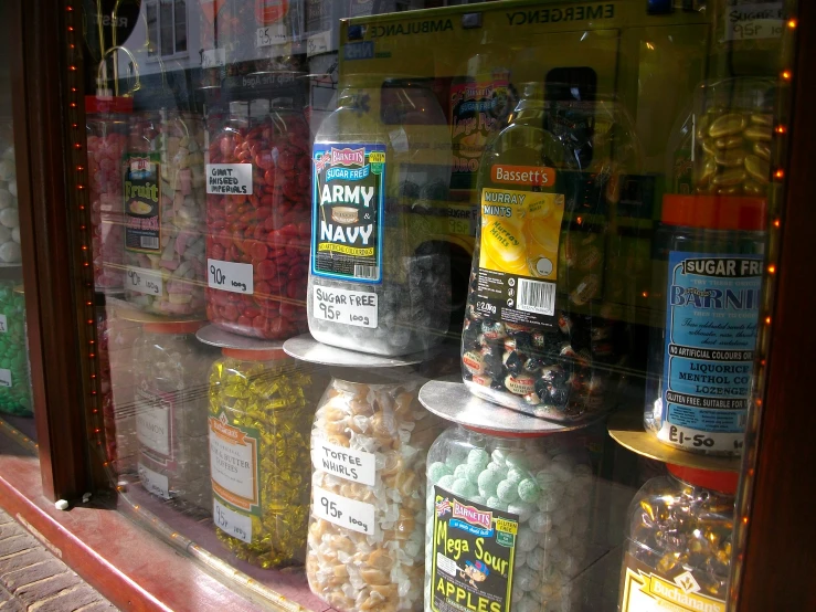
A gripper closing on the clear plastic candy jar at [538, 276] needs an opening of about 0.12 m.
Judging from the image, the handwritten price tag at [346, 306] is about 0.07 m long.
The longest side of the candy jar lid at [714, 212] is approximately 0.09 m.
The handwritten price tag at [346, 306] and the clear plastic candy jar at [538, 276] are 0.25 m apart.
